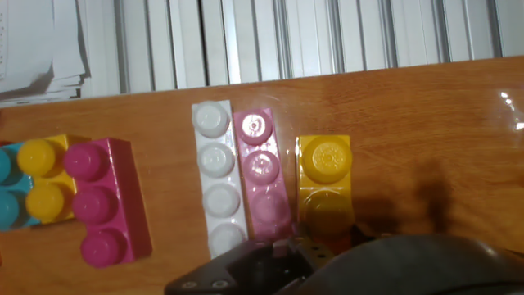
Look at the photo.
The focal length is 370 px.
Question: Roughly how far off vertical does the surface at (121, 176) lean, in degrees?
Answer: About 4 degrees.

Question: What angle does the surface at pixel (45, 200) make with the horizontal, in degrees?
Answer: About 6 degrees.

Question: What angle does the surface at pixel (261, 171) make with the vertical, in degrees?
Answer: About 85 degrees.

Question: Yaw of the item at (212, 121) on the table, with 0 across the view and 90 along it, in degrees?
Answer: About 82 degrees.

